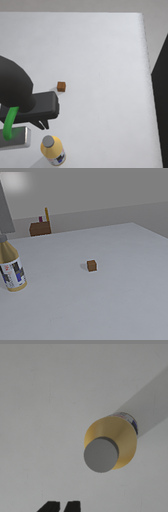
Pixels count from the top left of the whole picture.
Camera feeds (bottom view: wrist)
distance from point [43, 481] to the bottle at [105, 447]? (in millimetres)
252 millimetres
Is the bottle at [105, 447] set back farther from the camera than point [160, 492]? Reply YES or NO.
NO
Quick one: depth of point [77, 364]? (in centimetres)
33.7 centimetres
